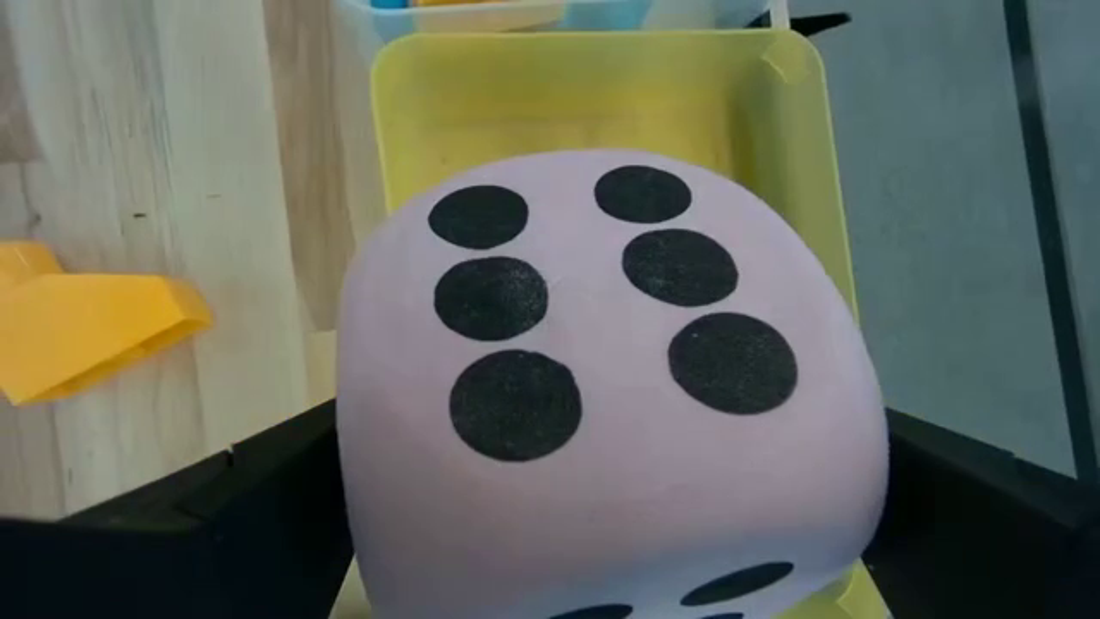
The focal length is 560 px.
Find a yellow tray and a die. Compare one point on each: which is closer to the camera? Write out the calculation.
Yellow tray: at (514, 104), depth ~ 26.2 cm
Die: at (600, 413), depth ~ 7.0 cm
Compare the depths: 7.0 < 26.2
Closer: die
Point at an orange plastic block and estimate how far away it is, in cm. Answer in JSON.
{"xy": [86, 327], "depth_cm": 20.4}
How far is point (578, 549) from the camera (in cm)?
6.4
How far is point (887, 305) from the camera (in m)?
1.30
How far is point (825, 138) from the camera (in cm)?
23.6
